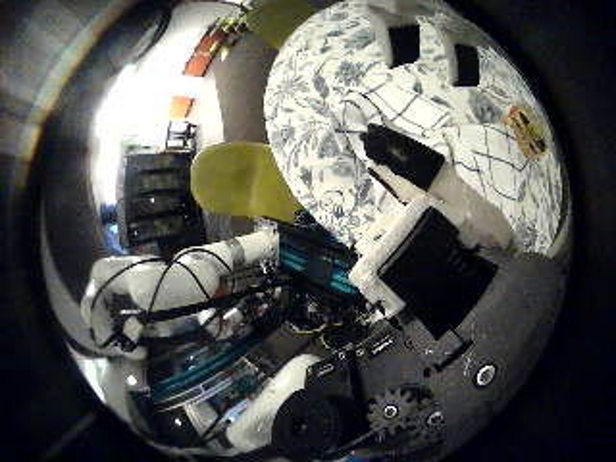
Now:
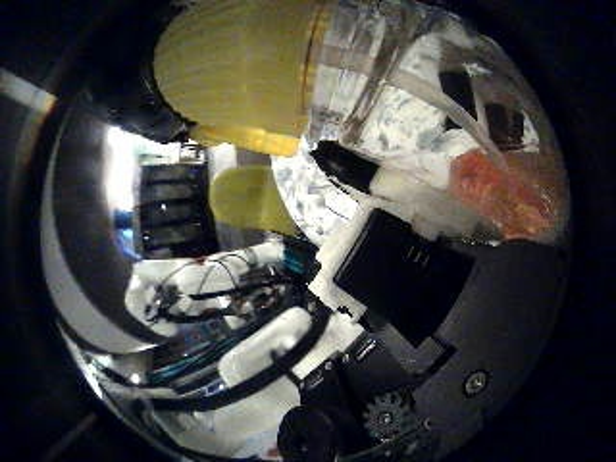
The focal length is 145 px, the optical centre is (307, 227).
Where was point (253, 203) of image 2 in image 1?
[242, 186]
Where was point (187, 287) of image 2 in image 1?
[143, 298]
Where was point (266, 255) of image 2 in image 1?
[256, 247]
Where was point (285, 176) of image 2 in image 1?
[285, 137]
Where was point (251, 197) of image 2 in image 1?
[239, 179]
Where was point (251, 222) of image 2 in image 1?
[240, 208]
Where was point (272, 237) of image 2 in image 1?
[264, 225]
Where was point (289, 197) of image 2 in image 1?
[290, 165]
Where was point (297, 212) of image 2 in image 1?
[301, 186]
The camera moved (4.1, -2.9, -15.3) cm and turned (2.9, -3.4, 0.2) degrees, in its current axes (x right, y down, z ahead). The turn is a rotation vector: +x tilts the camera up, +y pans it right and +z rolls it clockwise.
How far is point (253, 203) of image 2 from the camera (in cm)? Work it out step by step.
Match in image 1: (242, 186)
Lens distortion: small
Without the rotation = (242, 186) rotated by (-2.9, 3.4, -0.2) degrees = (253, 195)
Disparity in y = 195 - 203 = -8 px, too small to triangulate
Estimated depth ~ 104.0 cm
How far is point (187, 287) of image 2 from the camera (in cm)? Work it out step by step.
Match in image 1: (143, 298)
Lens distortion: too large to triangulate
Estimated depth ~ 32.0 cm
